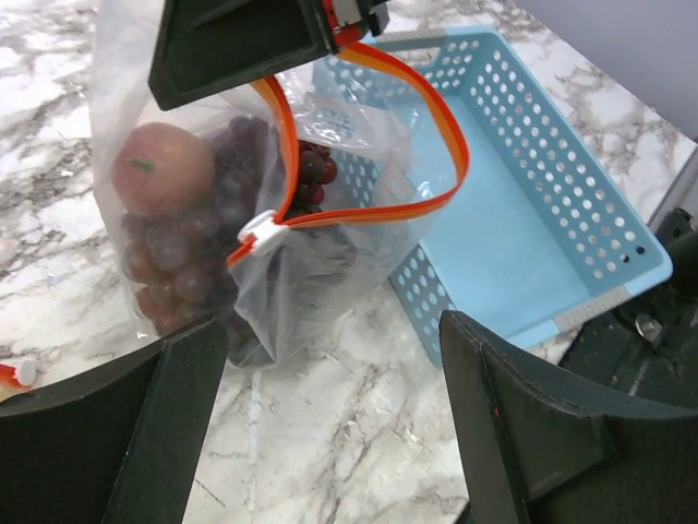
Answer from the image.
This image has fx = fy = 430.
Distance from the jaw tips to the light blue perforated basket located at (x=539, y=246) along the approach axis?
(1) 11.5 cm (2) 6.4 cm (3) 20.7 cm

(3) 20.7 cm

Left of the end effector or right of it, where's the light blue perforated basket?
(1) right (2) left

(1) right

remaining end effector advance to the small reddish round fruit located at (x=164, y=169)?
(1) 15.7 cm (2) 10.2 cm

(2) 10.2 cm

From the jaws, how far left or right is the small reddish round fruit located at (x=164, y=169)?
(1) right by 9.1 cm (2) left by 9.1 cm

(2) left by 9.1 cm

